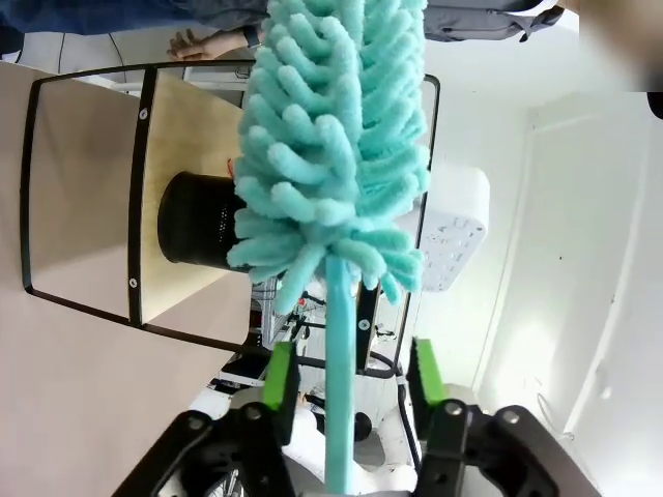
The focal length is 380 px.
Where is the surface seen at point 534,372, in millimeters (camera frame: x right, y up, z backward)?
(1667, -974, -2685)

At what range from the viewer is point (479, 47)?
2203 millimetres

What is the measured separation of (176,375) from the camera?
0.674 metres

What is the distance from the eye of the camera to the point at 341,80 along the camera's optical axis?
102 mm

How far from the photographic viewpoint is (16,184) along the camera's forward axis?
0.262 meters

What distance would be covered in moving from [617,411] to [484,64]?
257.2 cm

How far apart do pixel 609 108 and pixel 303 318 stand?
266.3cm

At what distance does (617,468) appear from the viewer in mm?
1473

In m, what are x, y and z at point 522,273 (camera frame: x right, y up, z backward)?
(1.742, -0.181, -3.130)

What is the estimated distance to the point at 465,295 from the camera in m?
3.511

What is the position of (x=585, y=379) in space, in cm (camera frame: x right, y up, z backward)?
(169.0, -83.5, -200.2)

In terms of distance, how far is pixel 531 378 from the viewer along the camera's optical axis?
8.844ft

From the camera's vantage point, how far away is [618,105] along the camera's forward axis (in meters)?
1.787

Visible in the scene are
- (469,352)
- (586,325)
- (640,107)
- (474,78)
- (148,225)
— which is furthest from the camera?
(469,352)

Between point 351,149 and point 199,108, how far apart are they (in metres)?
0.254

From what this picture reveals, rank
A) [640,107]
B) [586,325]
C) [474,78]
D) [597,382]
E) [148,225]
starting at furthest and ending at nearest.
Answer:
[474,78] → [586,325] → [597,382] → [640,107] → [148,225]

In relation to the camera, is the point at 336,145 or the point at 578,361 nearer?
the point at 336,145

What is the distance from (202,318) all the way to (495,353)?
340.4 centimetres

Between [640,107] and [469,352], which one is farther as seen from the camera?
[469,352]

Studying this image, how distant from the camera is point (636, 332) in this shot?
1.606 metres

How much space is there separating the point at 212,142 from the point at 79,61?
4.119 ft

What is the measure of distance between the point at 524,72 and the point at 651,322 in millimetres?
1942

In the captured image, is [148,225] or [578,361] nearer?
[148,225]
